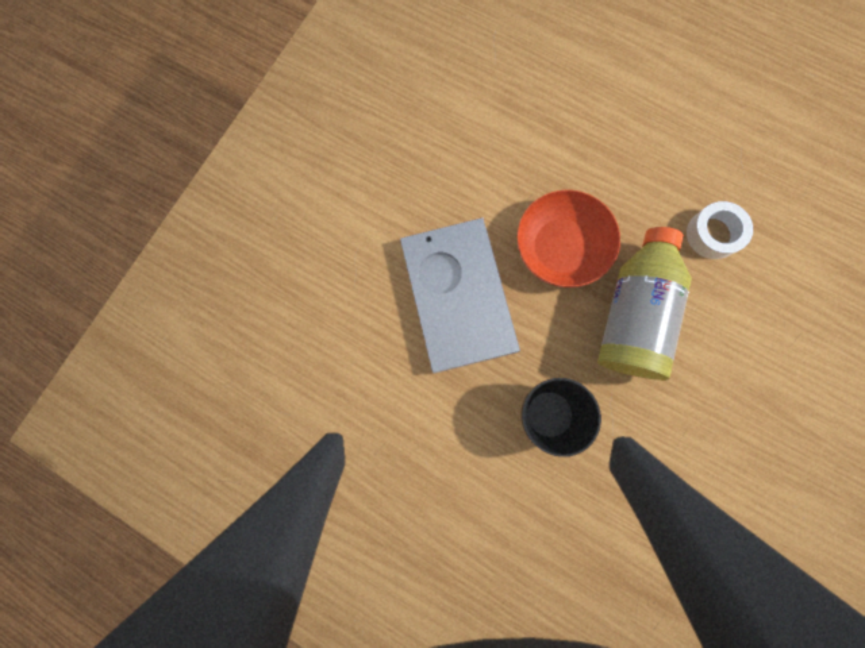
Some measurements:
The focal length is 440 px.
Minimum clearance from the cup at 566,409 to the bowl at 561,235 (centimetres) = 8.3
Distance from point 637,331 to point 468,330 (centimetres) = 13.8
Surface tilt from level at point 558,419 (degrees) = 0
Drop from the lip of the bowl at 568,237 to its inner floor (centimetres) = 2.3
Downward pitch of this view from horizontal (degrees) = 80
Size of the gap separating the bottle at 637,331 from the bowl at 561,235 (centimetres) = 0.7
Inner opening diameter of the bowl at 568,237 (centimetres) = 8.9
